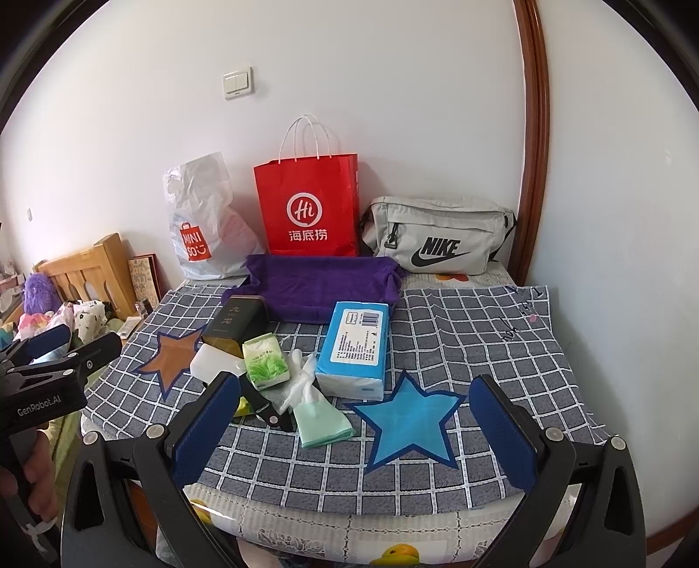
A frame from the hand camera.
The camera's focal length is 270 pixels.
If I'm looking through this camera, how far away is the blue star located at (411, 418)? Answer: About 32.9 centimetres from the camera.
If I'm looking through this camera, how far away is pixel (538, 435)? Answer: About 6.1 centimetres from the camera.
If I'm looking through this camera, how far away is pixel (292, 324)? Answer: About 50.4 centimetres from the camera.
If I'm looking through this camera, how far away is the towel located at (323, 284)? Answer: About 61.1 centimetres from the camera.
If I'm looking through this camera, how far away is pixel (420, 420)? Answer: About 32.4 centimetres from the camera.
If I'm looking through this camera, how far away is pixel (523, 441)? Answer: About 6.2 centimetres from the camera.
